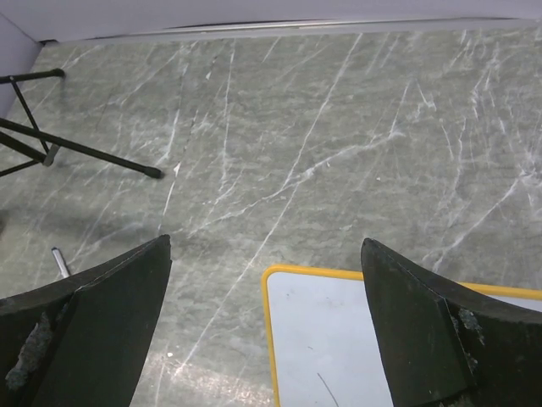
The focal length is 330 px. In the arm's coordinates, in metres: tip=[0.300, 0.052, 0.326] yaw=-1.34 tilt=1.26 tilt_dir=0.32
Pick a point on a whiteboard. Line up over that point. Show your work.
Whiteboard: pixel (326, 365)
Spot straight below the gripper: (323, 286)
Gap right in the image ≈ -0.012 m
Gap up in the image ≈ -0.068 m
Image right, in the arm's axes = (cos(yaw), sin(yaw)) = (cos(-1.34), sin(-1.34)) = (0.229, -0.973)
Image up, in the arm's axes = (-sin(yaw), cos(yaw)) = (0.973, 0.229)
Move = gap right · image right + gap up · image up = -0.012 · (0.229, -0.973) + (-0.068) · (0.973, 0.229) = (-0.069, -0.004) m
New position = tip + move = (0.300, 0.052) + (-0.069, -0.004) = (0.231, 0.048) m
Distance to move = √((-0.069)² + (-0.004)²) = 0.069 m
Already lined up (within 0.02 m)? 0.069 ≥ 0.02, so no
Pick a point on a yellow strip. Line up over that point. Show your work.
Yellow strip: pixel (495, 288)
Spot straight below the gripper: (323, 286)
Gap right in the image ≈ 0.134 m
Gap up in the image ≈ -0.006 m
Image right, in the arm's axes = (cos(yaw), sin(yaw)) = (cos(-1.34), sin(-1.34)) = (0.229, -0.973)
Image up, in the arm's axes = (-sin(yaw), cos(yaw)) = (0.973, 0.229)
Move = gap right · image right + gap up · image up = 0.134 · (0.229, -0.973) + (-0.006) · (0.973, 0.229) = (0.025, -0.132) m
New position = tip + move = (0.300, 0.052) + (0.025, -0.132) = (0.325, -0.080) m
Distance to move = √(0.025² + (-0.132)²) = 0.134 m
Already lined up (within 0.02 m)? 0.134 ≥ 0.02, so no
